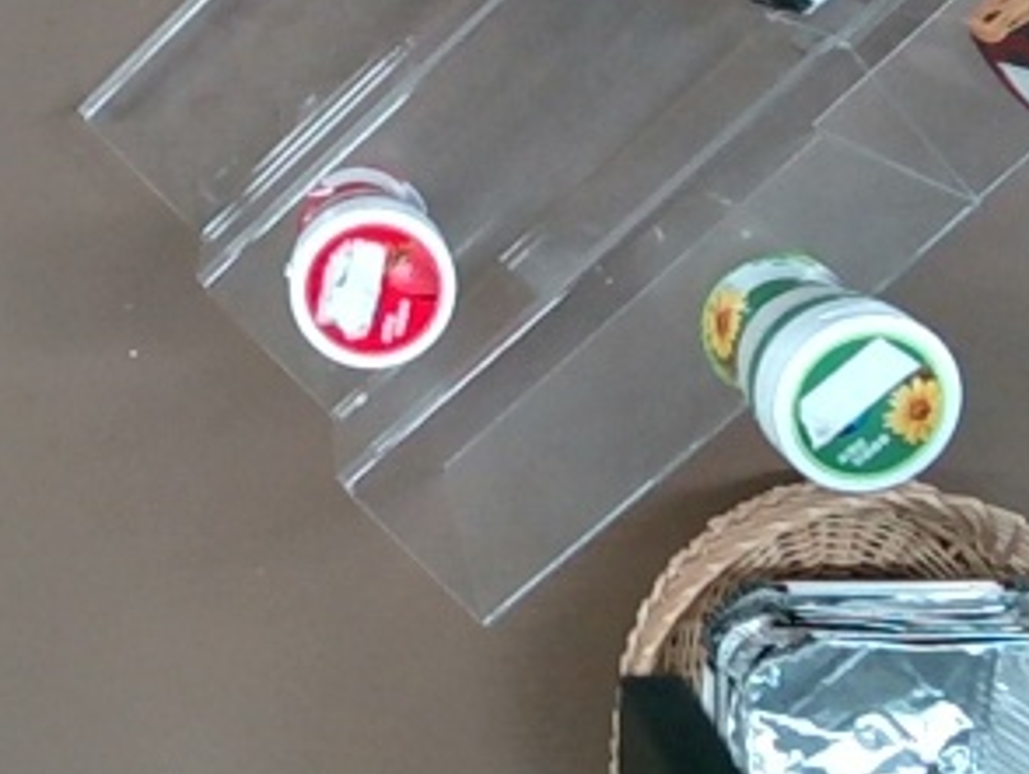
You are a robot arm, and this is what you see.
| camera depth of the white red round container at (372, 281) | 41.0 centimetres |
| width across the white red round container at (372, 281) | 4.9 centimetres |
